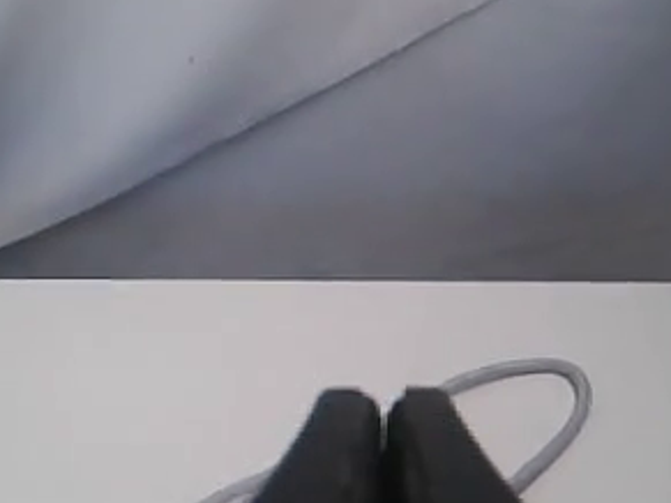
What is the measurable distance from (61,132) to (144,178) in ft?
0.247

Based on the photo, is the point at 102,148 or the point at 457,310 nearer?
the point at 457,310

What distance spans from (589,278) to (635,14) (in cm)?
24.5

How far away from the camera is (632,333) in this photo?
63.3 cm

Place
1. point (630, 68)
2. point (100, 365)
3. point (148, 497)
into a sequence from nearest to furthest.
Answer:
point (148, 497) → point (100, 365) → point (630, 68)

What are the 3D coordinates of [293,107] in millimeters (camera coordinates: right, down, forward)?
(-33, -115, 906)

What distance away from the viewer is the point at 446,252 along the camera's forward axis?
98.2 cm

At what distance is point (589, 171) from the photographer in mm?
938

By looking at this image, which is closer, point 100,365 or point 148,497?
point 148,497

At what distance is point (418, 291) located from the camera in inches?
27.65

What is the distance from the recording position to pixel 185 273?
994 mm

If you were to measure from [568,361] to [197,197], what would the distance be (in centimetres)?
42.5

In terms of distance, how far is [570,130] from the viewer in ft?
3.011

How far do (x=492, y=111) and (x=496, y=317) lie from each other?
29.0 cm

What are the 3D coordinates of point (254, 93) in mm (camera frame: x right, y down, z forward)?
(-64, -125, 898)

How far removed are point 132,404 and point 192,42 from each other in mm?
348

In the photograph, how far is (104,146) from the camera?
36.25 inches

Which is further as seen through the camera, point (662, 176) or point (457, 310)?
point (662, 176)

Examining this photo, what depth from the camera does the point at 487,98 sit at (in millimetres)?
904

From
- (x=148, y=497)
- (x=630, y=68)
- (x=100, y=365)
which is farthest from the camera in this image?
(x=630, y=68)

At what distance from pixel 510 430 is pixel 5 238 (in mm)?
551

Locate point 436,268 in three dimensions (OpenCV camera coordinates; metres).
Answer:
(0.089, 0.015, 0.991)

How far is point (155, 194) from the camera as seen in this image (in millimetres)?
950
